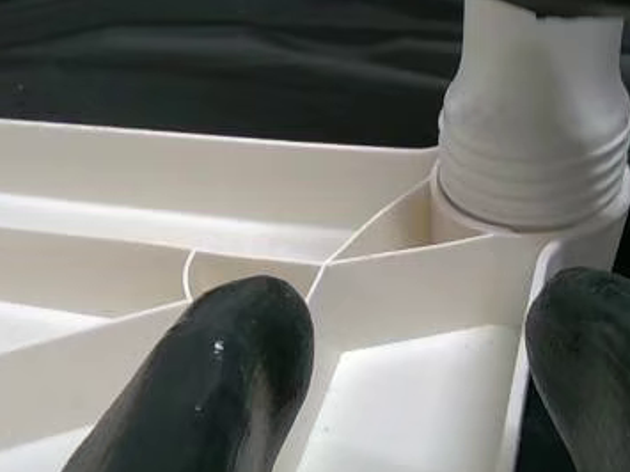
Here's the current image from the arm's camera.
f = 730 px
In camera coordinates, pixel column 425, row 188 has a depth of 8 in.
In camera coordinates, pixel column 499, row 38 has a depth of 6 in.
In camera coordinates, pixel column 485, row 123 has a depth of 6 in.
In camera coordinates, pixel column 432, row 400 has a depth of 7 in.
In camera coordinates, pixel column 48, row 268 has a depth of 9 in.
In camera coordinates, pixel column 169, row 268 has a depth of 8 in.
